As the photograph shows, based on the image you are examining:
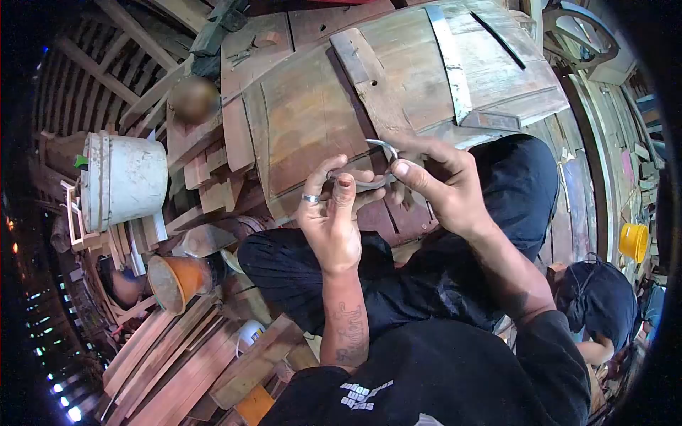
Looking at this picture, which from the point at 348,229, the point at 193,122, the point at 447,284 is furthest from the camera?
the point at 193,122

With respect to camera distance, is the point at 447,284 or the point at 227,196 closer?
the point at 447,284

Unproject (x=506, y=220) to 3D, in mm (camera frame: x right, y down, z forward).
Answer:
(253, 3, 258)

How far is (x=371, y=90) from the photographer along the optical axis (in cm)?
25.9

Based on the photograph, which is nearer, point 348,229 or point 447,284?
point 348,229

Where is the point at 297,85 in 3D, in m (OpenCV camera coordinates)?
(-0.067, -0.216, 0.306)

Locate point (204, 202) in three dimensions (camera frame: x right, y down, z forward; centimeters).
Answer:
(-43.6, -5.1, 62.0)

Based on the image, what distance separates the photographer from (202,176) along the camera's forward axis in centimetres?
55.0

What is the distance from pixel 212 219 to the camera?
82.0 centimetres

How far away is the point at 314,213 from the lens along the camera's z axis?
0.796 feet

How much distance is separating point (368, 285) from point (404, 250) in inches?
5.31

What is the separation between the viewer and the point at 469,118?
0.792 feet

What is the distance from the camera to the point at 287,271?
0.46 m

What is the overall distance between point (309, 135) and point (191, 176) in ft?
1.56

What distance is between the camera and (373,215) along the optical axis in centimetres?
100.0

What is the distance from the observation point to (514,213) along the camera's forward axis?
0.25 meters

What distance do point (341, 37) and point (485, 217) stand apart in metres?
0.32

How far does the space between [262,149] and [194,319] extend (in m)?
1.49

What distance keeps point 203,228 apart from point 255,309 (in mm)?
833

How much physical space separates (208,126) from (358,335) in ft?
1.85

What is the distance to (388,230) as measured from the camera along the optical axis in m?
0.98

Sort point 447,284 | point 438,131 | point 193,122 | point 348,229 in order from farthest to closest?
point 193,122 > point 447,284 > point 438,131 > point 348,229
